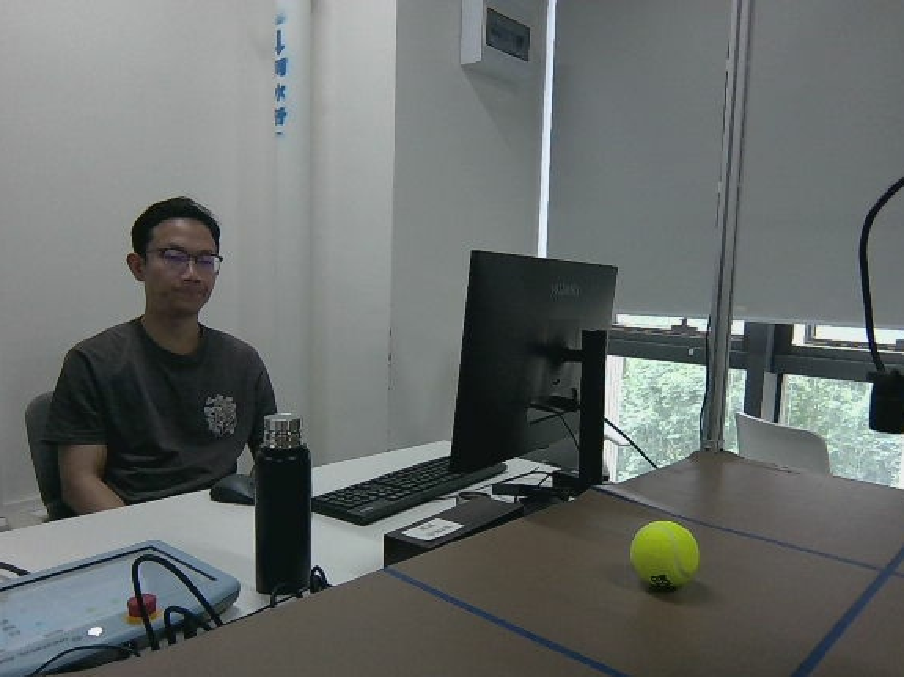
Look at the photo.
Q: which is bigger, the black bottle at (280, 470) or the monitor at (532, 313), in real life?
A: The monitor
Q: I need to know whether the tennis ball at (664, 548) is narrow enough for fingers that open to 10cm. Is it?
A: Yep
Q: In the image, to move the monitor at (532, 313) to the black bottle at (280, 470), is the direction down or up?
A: Down
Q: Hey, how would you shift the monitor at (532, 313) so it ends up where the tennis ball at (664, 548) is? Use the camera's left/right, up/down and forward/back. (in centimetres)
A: Right 11.5cm, then down 27.4cm, then back 39.0cm
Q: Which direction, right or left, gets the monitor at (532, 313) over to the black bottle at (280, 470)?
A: Left
